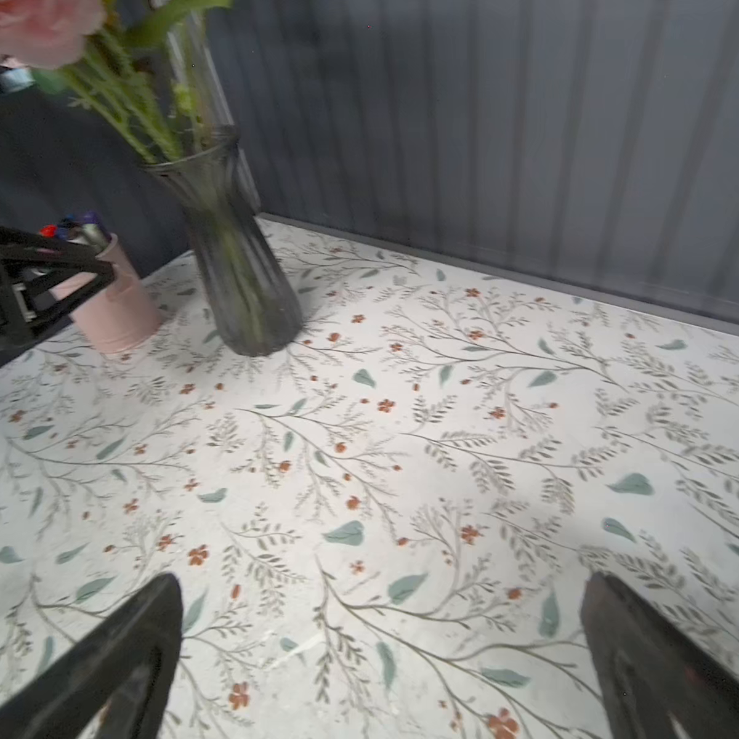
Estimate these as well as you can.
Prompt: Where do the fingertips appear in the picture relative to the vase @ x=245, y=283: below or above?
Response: below

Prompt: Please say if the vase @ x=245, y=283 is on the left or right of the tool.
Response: left

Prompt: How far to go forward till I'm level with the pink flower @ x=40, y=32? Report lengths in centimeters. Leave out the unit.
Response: 19.2

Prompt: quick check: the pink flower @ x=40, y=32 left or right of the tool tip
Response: left

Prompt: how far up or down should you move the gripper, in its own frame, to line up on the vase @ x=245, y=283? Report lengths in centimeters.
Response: down: 3.9

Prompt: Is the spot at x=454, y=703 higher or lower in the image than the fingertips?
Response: lower

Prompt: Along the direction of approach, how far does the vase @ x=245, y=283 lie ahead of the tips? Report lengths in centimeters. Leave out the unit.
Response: 36.3

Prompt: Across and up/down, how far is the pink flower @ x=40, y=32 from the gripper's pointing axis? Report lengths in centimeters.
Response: left: 17.8, up: 13.4

